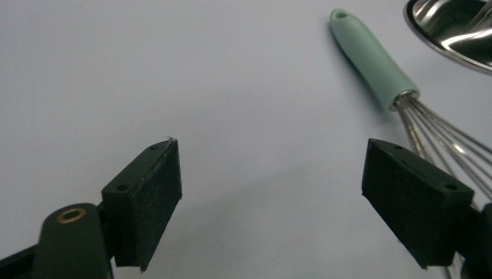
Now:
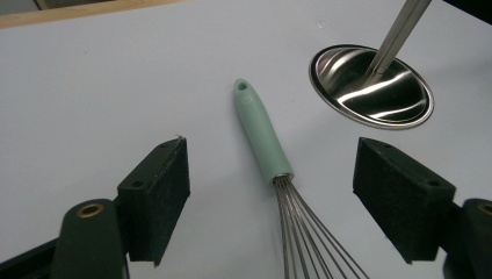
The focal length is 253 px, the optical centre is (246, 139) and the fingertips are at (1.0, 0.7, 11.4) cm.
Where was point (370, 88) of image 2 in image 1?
[483, 32]
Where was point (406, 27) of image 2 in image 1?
out of view
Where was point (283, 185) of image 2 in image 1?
[409, 104]
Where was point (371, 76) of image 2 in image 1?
[483, 19]
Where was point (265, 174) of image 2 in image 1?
[381, 97]
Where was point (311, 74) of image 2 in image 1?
[408, 15]
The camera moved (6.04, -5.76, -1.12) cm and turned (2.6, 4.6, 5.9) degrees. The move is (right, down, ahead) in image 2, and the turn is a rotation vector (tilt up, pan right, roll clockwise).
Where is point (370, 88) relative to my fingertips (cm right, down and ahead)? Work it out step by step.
In image 1: (483, 32)
Lens distortion: small
With the camera's turn undone = (483, 32) rotated by (-2.6, -4.6, -5.9) degrees = (433, 31)
Parallax in x = 433 - 370 = 63 px
Pixels from centre = 433 - 246 = 187 px
Depth = (focal length * move right - pixels from centre * move ahead) / parallax = (253 * 6.04 - 187 * (-1.12)) / 63 = (1528.12 - (-209.44)) / 63 = 1737.56 / 63 = 27.6 cm
Right of the camera: about 13.7 cm
Down from the camera: about -5.6 cm
Offset = (right, down, depth) - fingertips = (13.7, -5.6, 27.6) - (1.0, 0.7, 11.4) = (12.7, -6.3, 16.2) cm
Is that point where the fingertips would close? no
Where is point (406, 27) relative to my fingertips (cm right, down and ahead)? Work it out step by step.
In image 1: out of view, so can't triangulate
Depth: about 23.5 cm
Right of the camera: about 15.1 cm
Down from the camera: about -10.6 cm
Offset = (right, down, depth) - fingertips = (15.1, -10.6, 23.5) - (1.0, 0.7, 11.4) = (14.1, -11.3, 12.1) cm
Is that point where the fingertips would close? no
